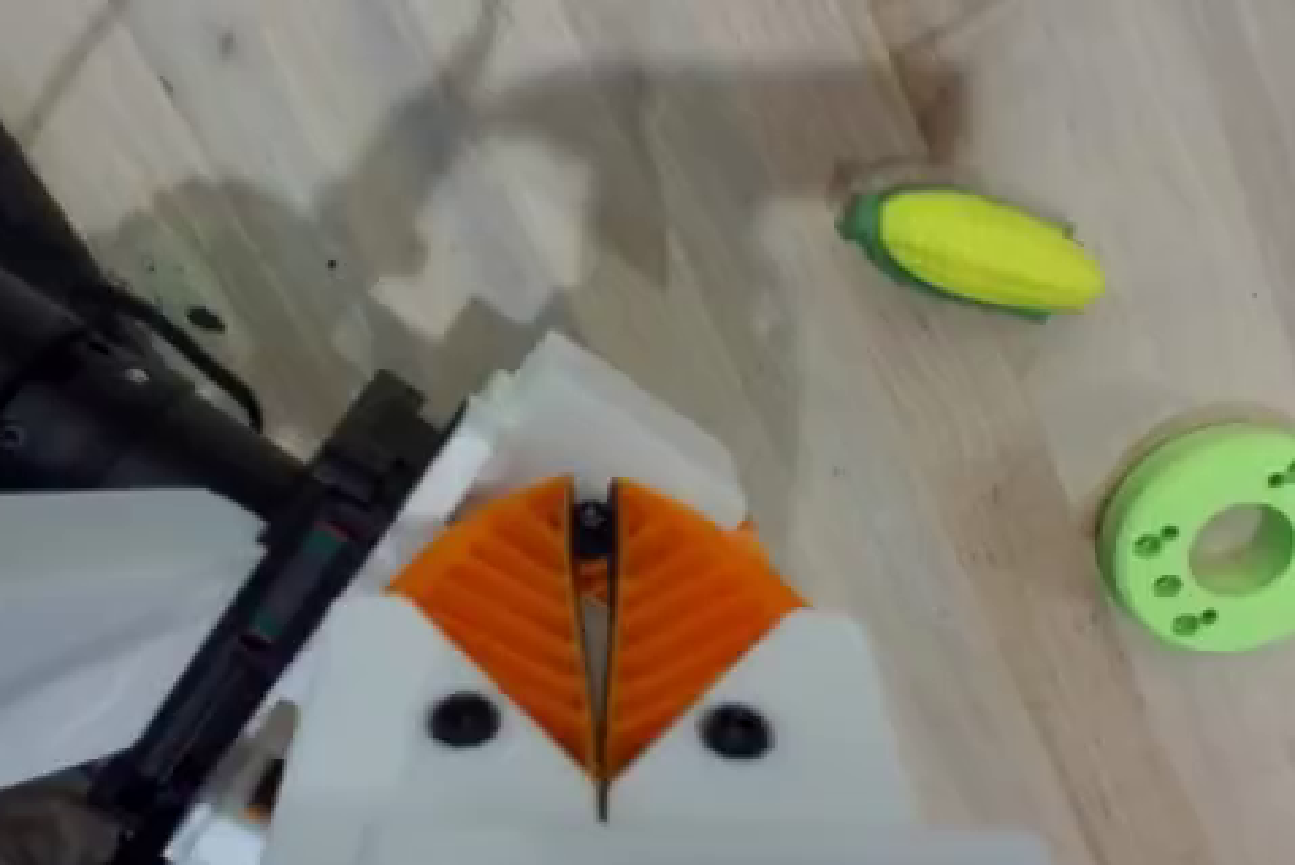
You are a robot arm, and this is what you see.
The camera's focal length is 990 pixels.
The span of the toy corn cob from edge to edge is 1.4 inches.
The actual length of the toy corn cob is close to 3.7 inches.
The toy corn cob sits 13.0 inches from the camera.
